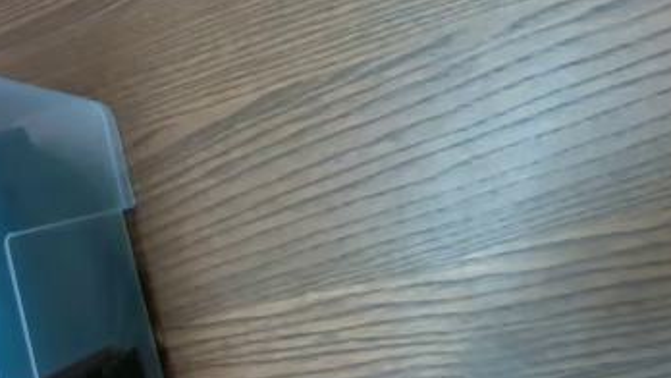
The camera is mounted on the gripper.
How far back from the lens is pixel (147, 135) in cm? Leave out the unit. 41.1
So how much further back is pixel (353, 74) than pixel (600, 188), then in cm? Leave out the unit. 4.8
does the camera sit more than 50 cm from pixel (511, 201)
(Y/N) N
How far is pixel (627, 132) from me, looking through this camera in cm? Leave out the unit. 30.2
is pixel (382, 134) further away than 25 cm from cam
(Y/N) Y
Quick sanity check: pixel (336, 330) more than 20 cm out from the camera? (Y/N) Y
